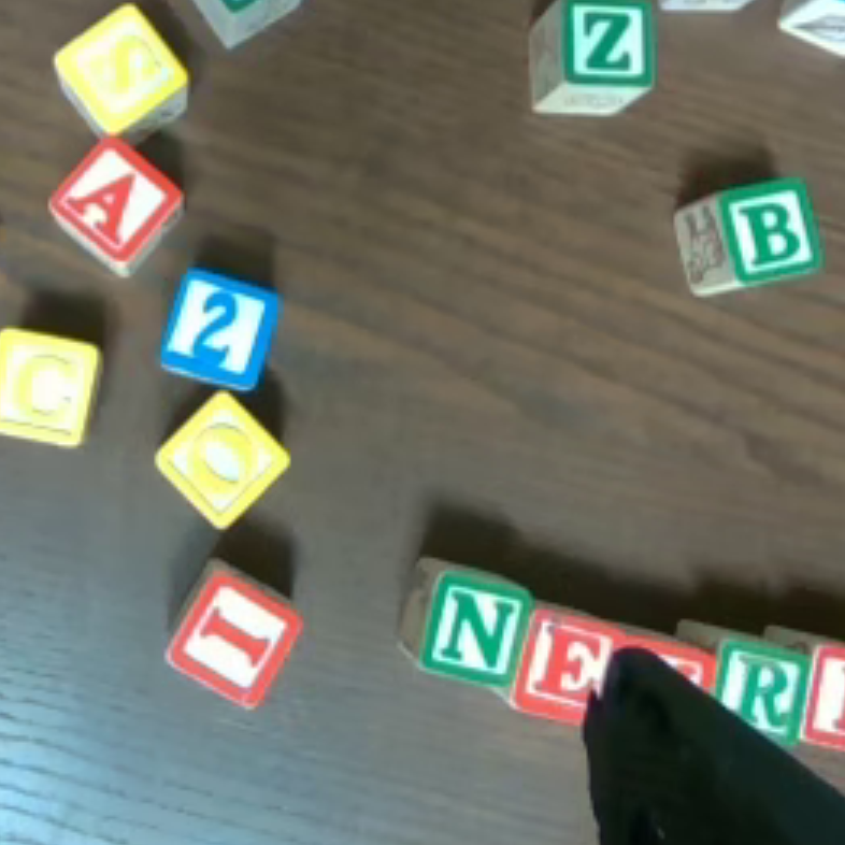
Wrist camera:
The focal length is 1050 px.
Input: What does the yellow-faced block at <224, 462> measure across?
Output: Maybe 1.2 inches.
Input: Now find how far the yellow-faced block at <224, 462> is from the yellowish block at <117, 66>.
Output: Just about 4.8 inches.
